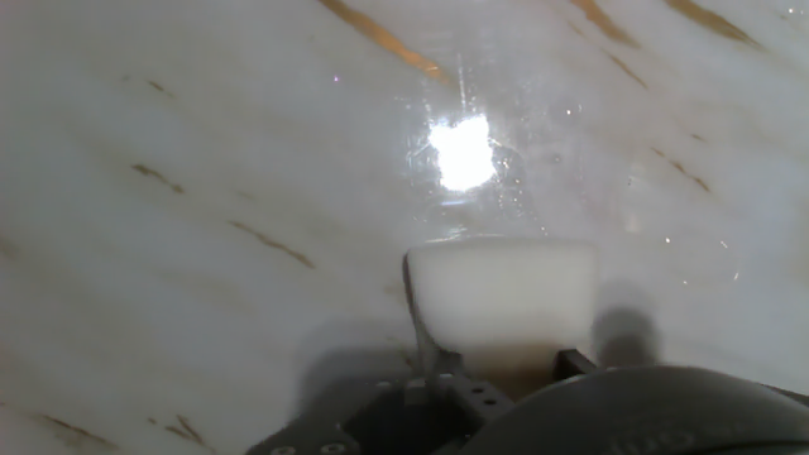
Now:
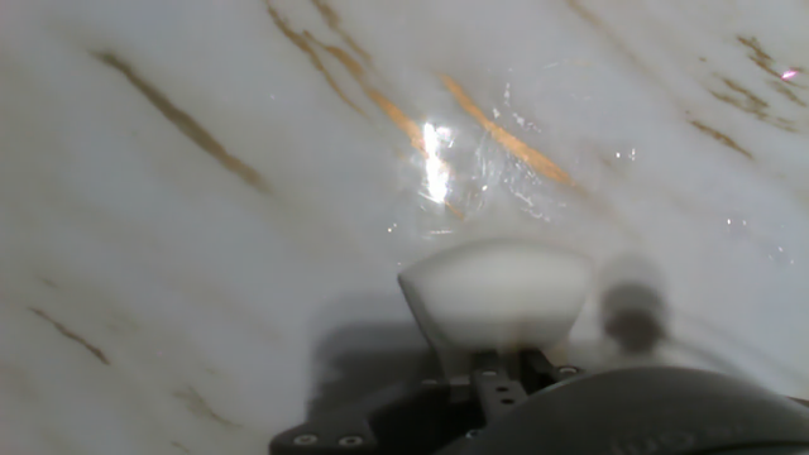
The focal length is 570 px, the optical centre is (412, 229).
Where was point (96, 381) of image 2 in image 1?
[303, 285]
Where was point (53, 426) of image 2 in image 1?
[265, 335]
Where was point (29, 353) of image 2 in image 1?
[233, 265]
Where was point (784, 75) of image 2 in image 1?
out of view
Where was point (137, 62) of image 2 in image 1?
out of view
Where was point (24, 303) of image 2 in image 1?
[222, 217]
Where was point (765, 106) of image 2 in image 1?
out of view
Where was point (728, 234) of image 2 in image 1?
out of view
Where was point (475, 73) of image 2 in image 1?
out of view
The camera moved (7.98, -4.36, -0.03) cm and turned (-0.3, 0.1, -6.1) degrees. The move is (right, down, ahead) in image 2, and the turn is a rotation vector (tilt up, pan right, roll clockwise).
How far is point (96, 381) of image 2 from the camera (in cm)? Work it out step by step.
Match in image 1: (303, 285)
Lens distortion: small
Without the rotation = (303, 285) rotated by (0.3, -0.1, 6.1) degrees = (297, 270)
Parallax in x = 297 - 96 = 201 px
Pixels from centre = 297 - 412 = -115 px
Depth = (focal length * move right - pixels from centre * move ahead) / parallax = (570 * 7.98 - (-115) * (-0.03)) / 201 = (4548.6 - 3.45) / 201 = 4545.15 / 201 = 22.6 cm
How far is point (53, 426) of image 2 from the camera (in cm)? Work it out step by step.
Match in image 1: (265, 335)
Lens distortion: small
Without the rotation = (265, 335) rotated by (0.3, -0.1, 6.1) degrees = (254, 316)
Parallax in x = 254 - 53 = 201 px
Pixels from centre = 254 - 412 = -158 px
Depth = (focal length * move right - pixels from centre * move ahead) / parallax = (570 * 7.98 - (-158) * (-0.03)) / 201 = (4548.6 - 4.74) / 201 = 4543.86 / 201 = 22.6 cm
